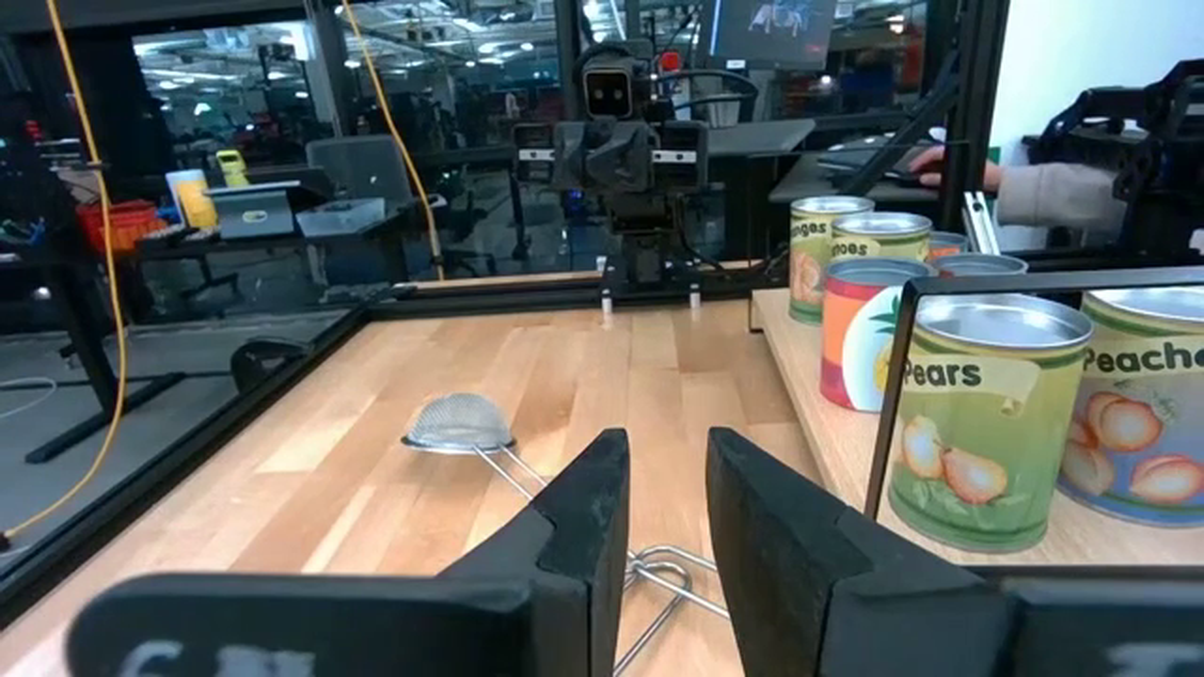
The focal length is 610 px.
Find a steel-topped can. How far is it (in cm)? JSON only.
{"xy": [885, 234], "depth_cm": 41.8}
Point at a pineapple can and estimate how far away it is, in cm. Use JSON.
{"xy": [868, 281], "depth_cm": 37.9}
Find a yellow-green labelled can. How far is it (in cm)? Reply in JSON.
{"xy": [817, 209], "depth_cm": 50.6}
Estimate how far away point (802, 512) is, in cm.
7.3
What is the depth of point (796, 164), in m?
1.213
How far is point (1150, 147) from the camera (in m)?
0.672
